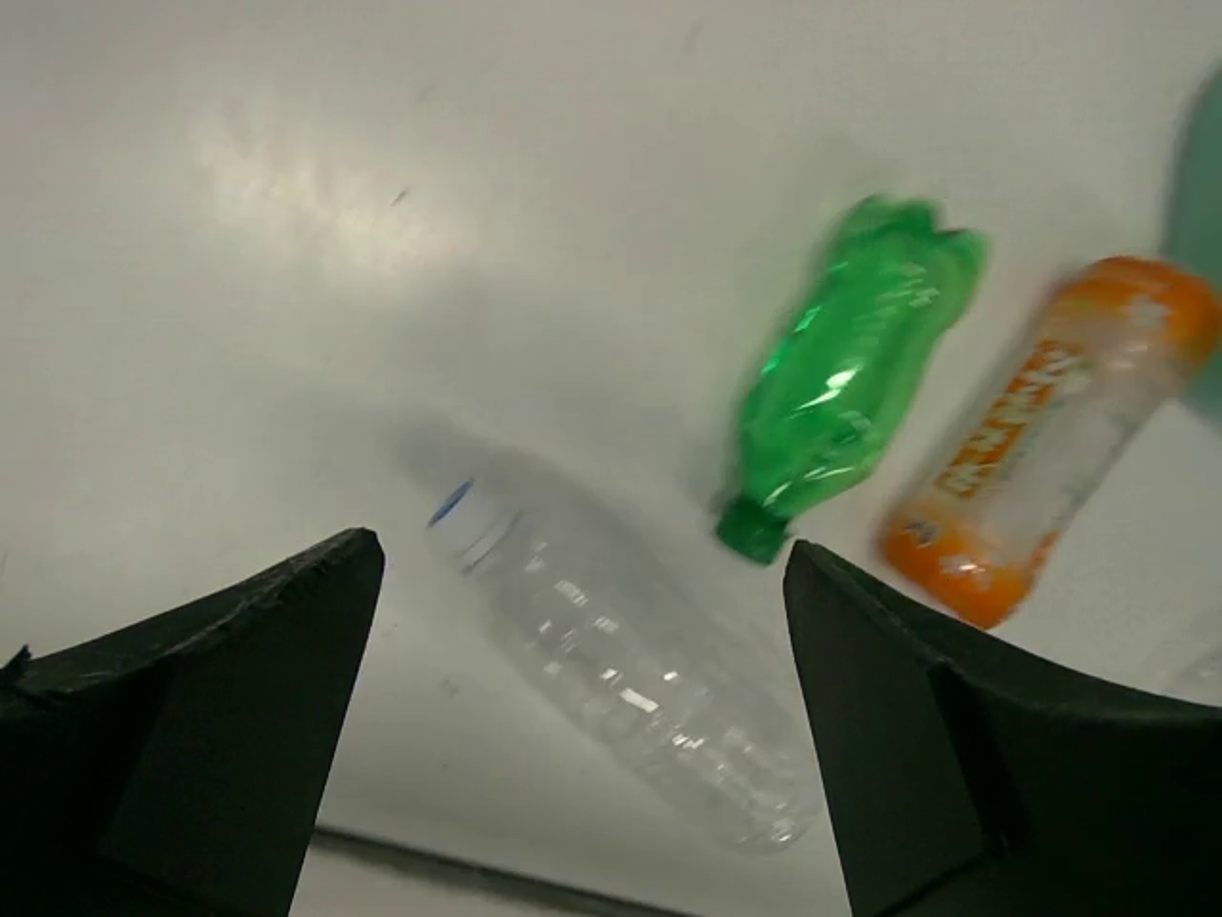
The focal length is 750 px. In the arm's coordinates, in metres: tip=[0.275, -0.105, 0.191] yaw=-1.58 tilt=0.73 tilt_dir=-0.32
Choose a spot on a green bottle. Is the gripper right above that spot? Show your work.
Green bottle: at (829, 400)
Where the gripper would land: (489, 427)
Error right in the image ~ 0.129 m
Error up in the image ~ 0.014 m
Image right, in the arm's axes = (cos(yaw), sin(yaw)) = (cos(-1.58), sin(-1.58)) = (-0.009, -1.000)
Image up, in the arm's axes = (-sin(yaw), cos(yaw)) = (1.000, -0.009)
Move = error right * image right + error up * image up = 0.129 * (-0.009, -1.000) + 0.014 * (1.000, -0.009) = (0.013, -0.129) m
New position = tip + move = (0.275, -0.105) + (0.013, -0.129) = (0.288, -0.234) m
Length of the move = sqrt(0.013**2 + (-0.129)**2) = 0.130 m
Lined up (within 0.02 m)? 0.130 >= 0.02, so no
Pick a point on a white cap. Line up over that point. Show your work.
White cap: at (472, 516)
Where the gripper would land: (489, 427)
Error right in the image ~ -0.008 m
Error up in the image ~ -0.039 m
Image right, in the arm's axes = (cos(yaw), sin(yaw)) = (cos(-1.58), sin(-1.58)) = (-0.009, -1.000)
Image up, in the arm's axes = (-sin(yaw), cos(yaw)) = (1.000, -0.009)
Move = error right * image right + error up * image up = -0.008 * (-0.009, -1.000) + (-0.039) * (1.000, -0.009) = (-0.039, 0.008) m
New position = tip + move = (0.275, -0.105) + (-0.039, 0.008) = (0.236, -0.097) m
Length of the move = sqrt((-0.039)**2 + 0.008**2) = 0.040 m
Already lined up (within 0.02 m)? 0.040 >= 0.02, so no
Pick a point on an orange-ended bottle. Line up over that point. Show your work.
Orange-ended bottle: at (1127, 333)
Where the gripper would land: (489, 427)
Error right in the image ~ 0.259 m
Error up in the image ~ 0.040 m
Image right, in the arm's axes = (cos(yaw), sin(yaw)) = (cos(-1.58), sin(-1.58)) = (-0.009, -1.000)
Image up, in the arm's axes = (-sin(yaw), cos(yaw)) = (1.000, -0.009)
Move = error right * image right + error up * image up = 0.259 * (-0.009, -1.000) + 0.040 * (1.000, -0.009) = (0.038, -0.259) m
New position = tip + move = (0.275, -0.105) + (0.038, -0.259) = (0.313, -0.364) m
Length of the move = sqrt(0.038**2 + (-0.259)**2) = 0.262 m
Already lined up (within 0.02 m)? 0.262 >= 0.02, so no
